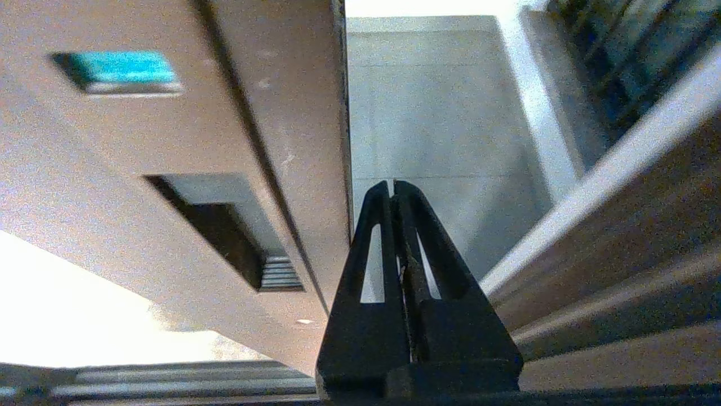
**Question:** How far is pixel (356, 78) from me, looking through this camera? (in metres)
**Answer:** 1.47 m.

**Question:** Determine whether pixel (449, 212) is positioned at a distance of less than 2 m from the camera. Answer yes or no.
**Answer:** Yes.

**Question:** Q: distance between pixel (356, 78) and pixel (449, 212)? (in metres)
**Answer:** Best guess: 0.67 m.

